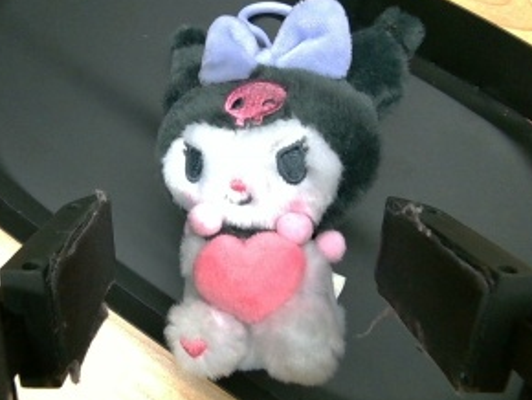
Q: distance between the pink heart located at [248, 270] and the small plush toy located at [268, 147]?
37 mm

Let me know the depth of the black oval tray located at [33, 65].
180 mm

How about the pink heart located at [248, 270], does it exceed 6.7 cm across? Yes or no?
no

